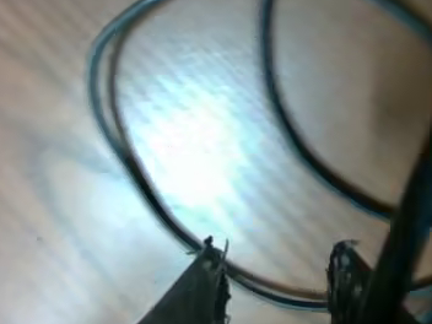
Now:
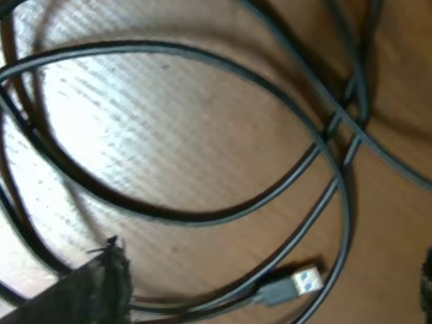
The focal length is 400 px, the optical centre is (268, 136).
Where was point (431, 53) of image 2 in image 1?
out of view
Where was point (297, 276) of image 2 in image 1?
out of view
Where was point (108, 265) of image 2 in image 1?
on the gripper
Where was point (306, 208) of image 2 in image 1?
out of view
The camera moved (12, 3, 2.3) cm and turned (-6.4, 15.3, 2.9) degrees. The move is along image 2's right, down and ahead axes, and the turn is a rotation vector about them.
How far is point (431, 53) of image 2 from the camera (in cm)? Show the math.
In image 1: out of view, so can't triangulate
Estimated depth ≈ 15.9 cm
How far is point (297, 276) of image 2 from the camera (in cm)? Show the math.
In image 1: out of view, so can't triangulate
Estimated depth ≈ 19.6 cm
